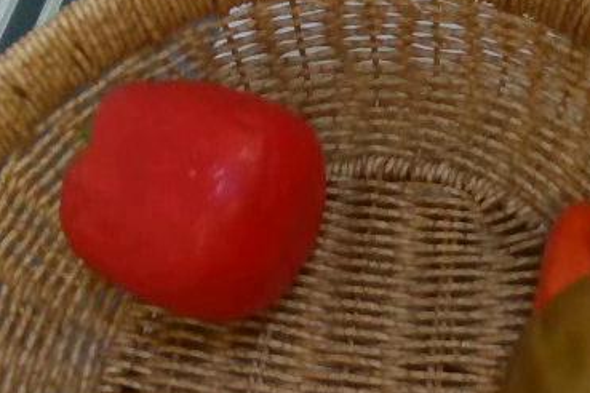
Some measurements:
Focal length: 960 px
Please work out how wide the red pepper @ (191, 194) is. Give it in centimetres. Approx. 7.4 cm.
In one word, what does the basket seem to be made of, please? Wicker
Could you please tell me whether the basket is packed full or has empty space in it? The basket has empty space in it.
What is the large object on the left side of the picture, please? A red bell pepper
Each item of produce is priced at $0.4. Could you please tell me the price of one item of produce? $0.4 each
